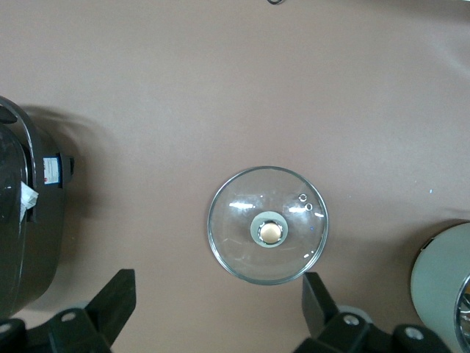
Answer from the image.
[request] To blur out the cooker @ column 23, row 220 for privacy, which half of the image can stay sharp, right or left?
[reply] right
[request] A person faces the camera. To push the lid @ column 239, row 235 toward the cooker @ column 23, row 220, which way should they slide it, their right or left?
[reply] right
